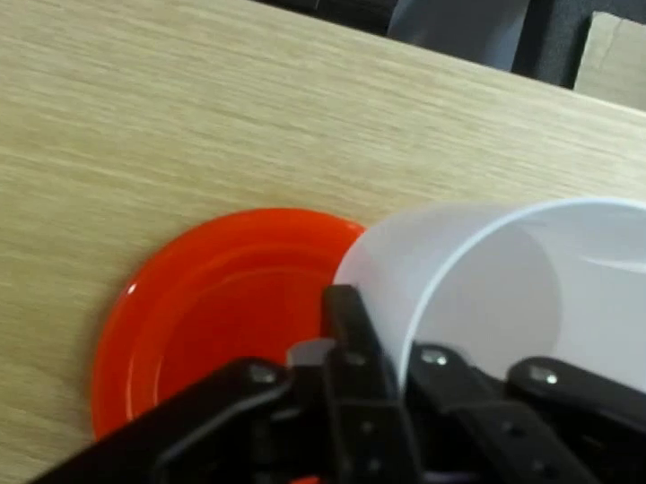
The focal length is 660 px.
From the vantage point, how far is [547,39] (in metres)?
0.416

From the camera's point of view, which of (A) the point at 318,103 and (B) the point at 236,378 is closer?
(B) the point at 236,378

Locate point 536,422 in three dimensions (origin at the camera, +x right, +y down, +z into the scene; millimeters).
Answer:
(32, 28, 104)

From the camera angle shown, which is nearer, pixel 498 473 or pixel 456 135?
pixel 498 473

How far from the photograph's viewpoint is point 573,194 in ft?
0.867

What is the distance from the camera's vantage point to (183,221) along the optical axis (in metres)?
0.237

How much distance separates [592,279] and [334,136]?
0.100 metres

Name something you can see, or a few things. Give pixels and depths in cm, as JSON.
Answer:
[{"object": "round glossy red plate", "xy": [232, 310], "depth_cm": 23.5}, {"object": "plain white cylindrical mug", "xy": [618, 320], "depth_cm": 19.3}]

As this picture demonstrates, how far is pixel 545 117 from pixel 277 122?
10.1cm

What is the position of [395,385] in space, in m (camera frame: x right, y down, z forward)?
(0.013, 0.026, 0.121)

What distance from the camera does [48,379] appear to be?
22.8 cm

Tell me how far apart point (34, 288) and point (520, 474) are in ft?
0.619

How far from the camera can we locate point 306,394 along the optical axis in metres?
0.124

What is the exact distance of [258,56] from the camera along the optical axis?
0.794 ft

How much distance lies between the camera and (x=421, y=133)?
25.3 cm

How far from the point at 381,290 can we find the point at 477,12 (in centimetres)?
45.6

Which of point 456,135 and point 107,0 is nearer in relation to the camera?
point 107,0

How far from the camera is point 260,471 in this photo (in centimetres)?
12.2
